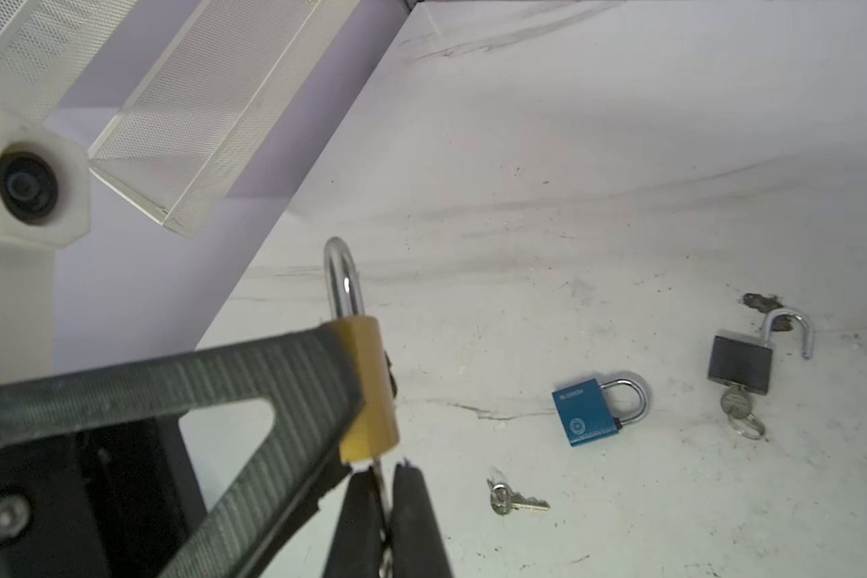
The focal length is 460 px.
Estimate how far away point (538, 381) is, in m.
0.374
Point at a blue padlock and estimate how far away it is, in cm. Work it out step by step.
Pixel: (589, 423)
Edge pixels: (561, 420), (647, 391)
Size in the image = √((647 − 561)² + (420 − 391)²) = 91 px
Real size ≈ 6.3 cm
Distance = focal length × real size ÷ size in the image = 460 × 6.3 ÷ 91 = 31.8 cm
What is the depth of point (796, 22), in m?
0.397
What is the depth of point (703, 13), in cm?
44.9
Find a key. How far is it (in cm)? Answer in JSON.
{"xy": [504, 500], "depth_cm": 34.8}
